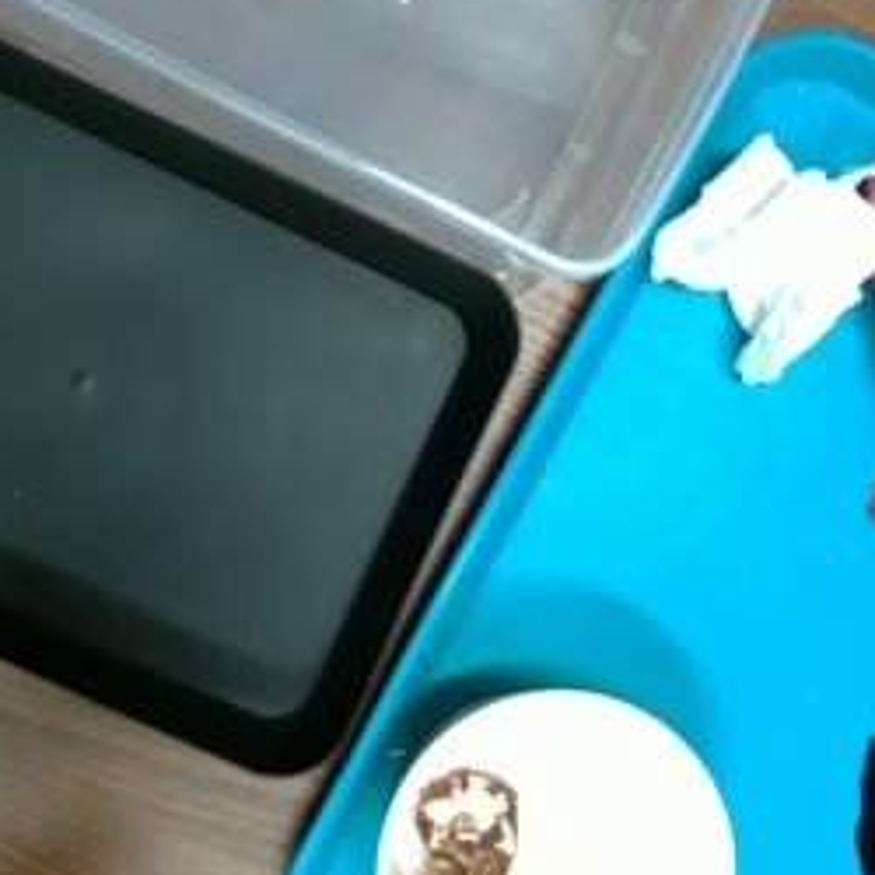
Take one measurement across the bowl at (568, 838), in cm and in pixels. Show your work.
Actual size ≈ 11.8 cm
Edges: (383, 836), (733, 836)
Size in pixels = 733 − 383 = 350 px
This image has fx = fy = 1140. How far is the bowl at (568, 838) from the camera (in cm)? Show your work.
Depth = focal length × actual size ÷ size in pixels = 1140 × 11.8 ÷ 350 = 38.4 cm
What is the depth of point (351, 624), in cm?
41.7
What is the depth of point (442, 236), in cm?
40.5
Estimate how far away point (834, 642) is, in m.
0.43
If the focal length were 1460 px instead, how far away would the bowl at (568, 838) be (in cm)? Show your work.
Depth = focal length × actual size ÷ size in pixels = 1460 × 11.8 ÷ 350 = 49.2 cm
